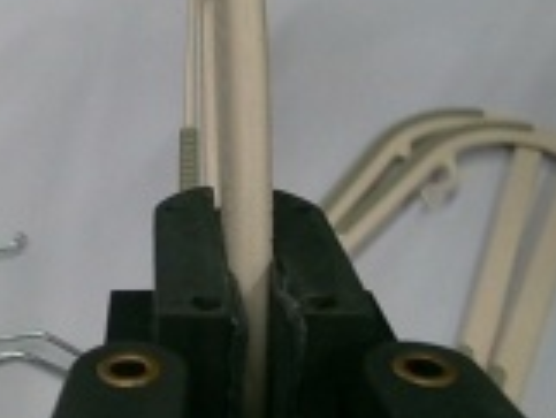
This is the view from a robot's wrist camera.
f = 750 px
Question: Relative to the camera, is the spot at x=257, y=247 nearer than the spot at x=129, y=46? (yes/no)
Answer: Yes.

Question: Give the depth of the spot at x=350, y=143 relative to the camera. No need to be exact. Tell me briefly.
Answer: The camera is 37 cm from the spot at x=350, y=143.

Question: How much distance lies between the spot at x=129, y=46 and the spot at x=350, y=143, point to point? No need to be exact. Tell me briefly.
Answer: Around 13 cm.

Question: i need the depth for the spot at x=471, y=174
No need to be exact. Tell me briefly.
Answer: Looks like 36 cm.

Question: How far is the spot at x=298, y=8 from where the picture was taken? No need to be exact. Tell me briefly.
Answer: Somewhere near 43 cm.

